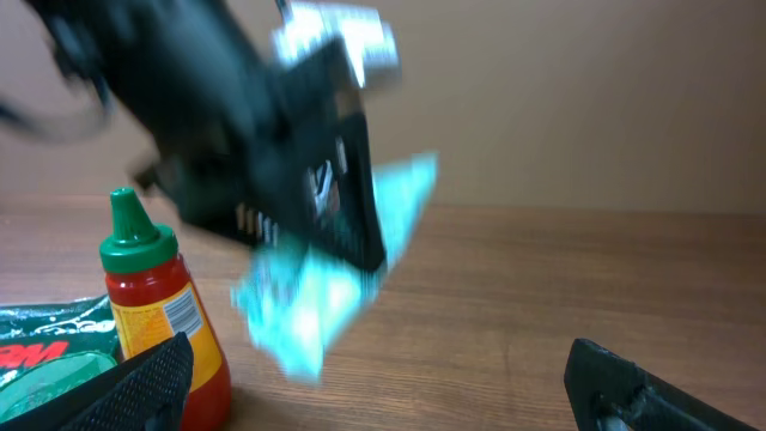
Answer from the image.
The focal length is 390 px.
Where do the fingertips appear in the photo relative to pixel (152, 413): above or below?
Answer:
The fingertips appear above pixel (152, 413) in the photo.
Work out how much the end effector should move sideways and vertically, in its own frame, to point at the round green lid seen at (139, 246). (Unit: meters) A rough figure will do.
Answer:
Shift 0.14 m left and 0.04 m down.
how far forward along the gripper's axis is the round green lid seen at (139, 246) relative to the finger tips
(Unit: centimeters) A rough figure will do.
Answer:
12 cm more.
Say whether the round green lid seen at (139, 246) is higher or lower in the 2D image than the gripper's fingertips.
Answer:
In the 2D image, the round green lid seen at (139, 246) appears higher than the gripper's fingertips.
